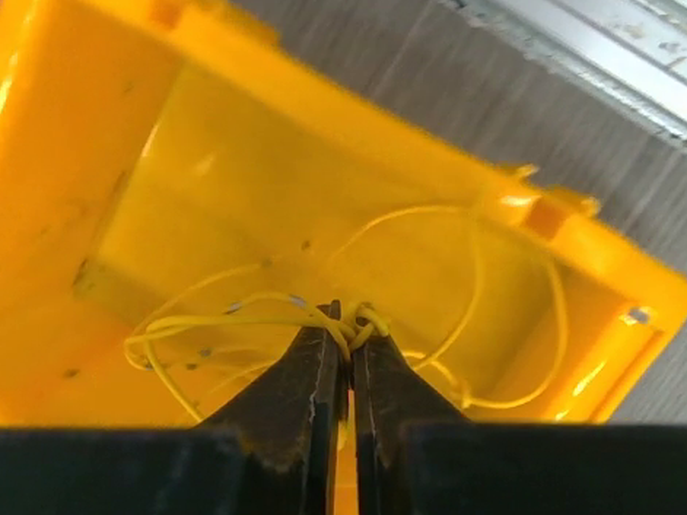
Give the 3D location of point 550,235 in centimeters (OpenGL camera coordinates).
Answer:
(4.3, 0.5, -12.8)

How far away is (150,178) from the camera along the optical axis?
219 mm

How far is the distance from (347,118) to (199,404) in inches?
4.80

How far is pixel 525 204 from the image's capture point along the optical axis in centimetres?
12.8

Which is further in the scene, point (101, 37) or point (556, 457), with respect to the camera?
point (101, 37)

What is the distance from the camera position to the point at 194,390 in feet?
0.702

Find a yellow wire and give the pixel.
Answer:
(220, 324)

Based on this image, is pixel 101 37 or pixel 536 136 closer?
pixel 101 37

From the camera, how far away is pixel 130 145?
0.206m

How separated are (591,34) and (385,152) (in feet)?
0.396

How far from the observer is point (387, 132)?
0.421ft

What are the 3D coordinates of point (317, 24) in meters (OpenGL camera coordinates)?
(-0.008, 0.075, -0.202)

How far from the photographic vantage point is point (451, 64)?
0.198 meters

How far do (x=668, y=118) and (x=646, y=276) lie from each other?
0.327ft

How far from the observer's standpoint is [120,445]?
0.034 meters

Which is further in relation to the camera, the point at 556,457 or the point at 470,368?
the point at 470,368

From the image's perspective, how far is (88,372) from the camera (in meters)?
0.192

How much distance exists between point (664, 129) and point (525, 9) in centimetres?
6.1

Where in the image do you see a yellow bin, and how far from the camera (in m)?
[29,123], 0.150 m
